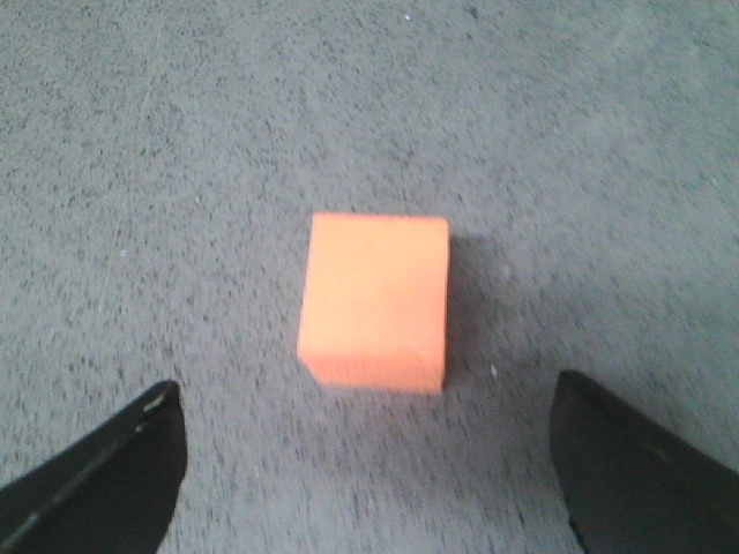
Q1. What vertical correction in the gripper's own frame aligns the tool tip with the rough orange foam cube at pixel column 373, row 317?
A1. Down: 1.2 in

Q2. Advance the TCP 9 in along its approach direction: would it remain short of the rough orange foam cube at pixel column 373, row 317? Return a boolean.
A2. False

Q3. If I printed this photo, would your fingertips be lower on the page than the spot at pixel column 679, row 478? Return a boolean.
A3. False

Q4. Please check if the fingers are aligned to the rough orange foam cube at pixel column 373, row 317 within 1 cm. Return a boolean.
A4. False

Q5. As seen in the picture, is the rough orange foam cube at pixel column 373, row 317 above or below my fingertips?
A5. Above

